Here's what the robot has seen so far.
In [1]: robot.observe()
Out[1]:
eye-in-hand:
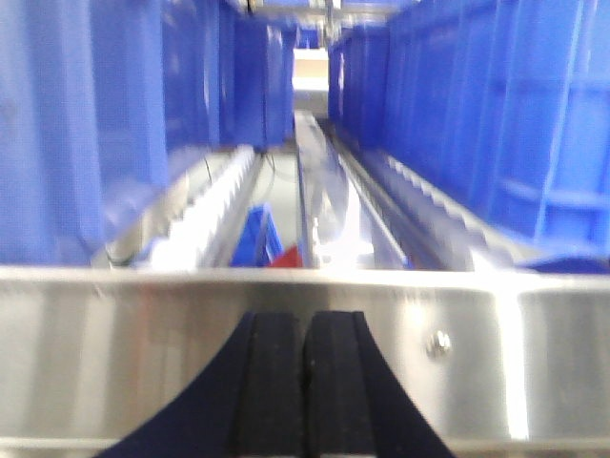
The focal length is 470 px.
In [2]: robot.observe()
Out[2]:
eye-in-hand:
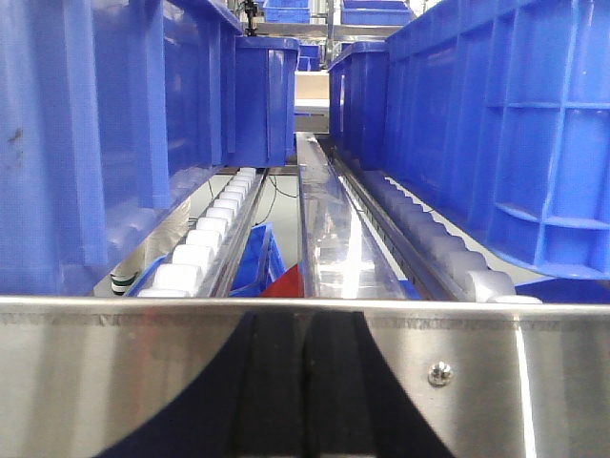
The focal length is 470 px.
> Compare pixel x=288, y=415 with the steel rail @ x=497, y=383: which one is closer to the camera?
pixel x=288, y=415
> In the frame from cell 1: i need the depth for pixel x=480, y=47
about 31.3 cm
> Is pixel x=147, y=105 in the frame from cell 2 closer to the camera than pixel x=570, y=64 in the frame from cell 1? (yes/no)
no
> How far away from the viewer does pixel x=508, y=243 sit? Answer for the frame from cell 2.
about 26.6 cm
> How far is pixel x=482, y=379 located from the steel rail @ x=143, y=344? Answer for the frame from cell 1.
about 13.8 cm
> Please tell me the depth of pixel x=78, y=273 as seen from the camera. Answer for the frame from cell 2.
about 22.9 cm
